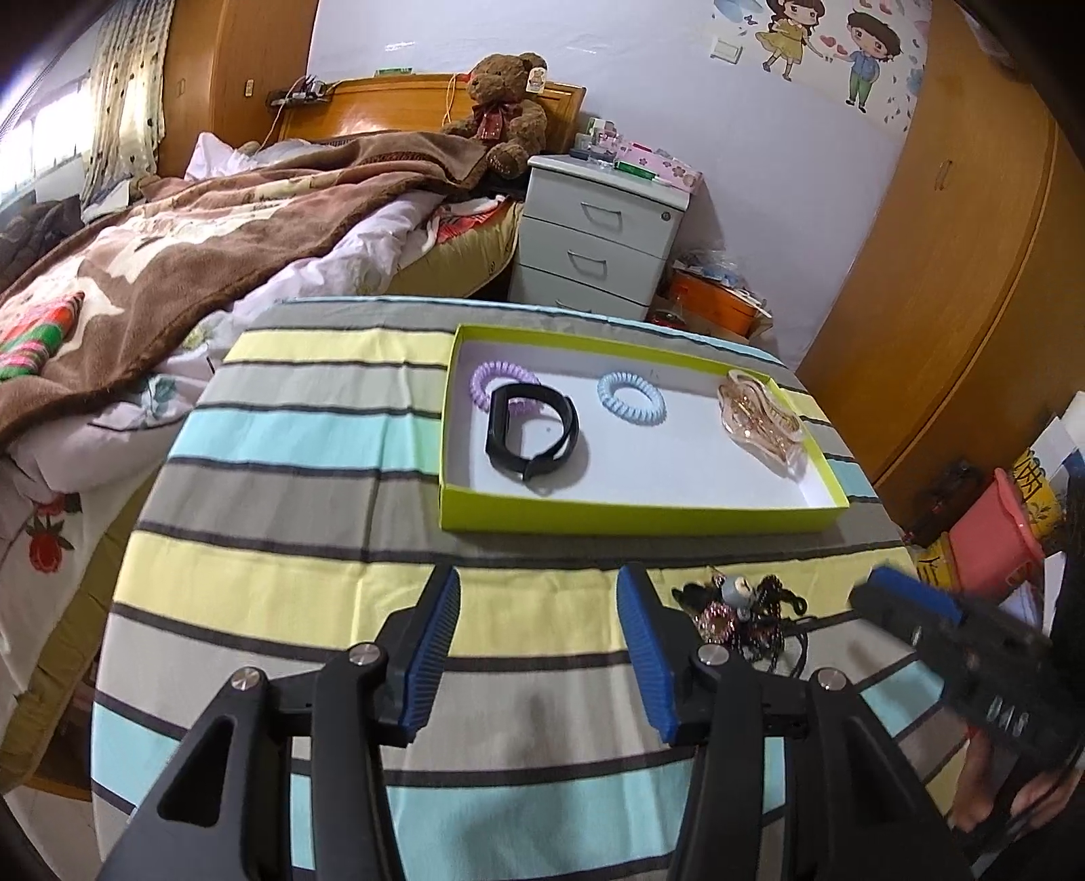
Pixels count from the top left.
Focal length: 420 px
Is the part of the striped cloth at pixel <288, 524> lost if only the left half of the frame is kept? -> No.
Is the horizontal gap from the striped cloth at pixel <288, 524> to the left edge bigger than half the image width? -> No.
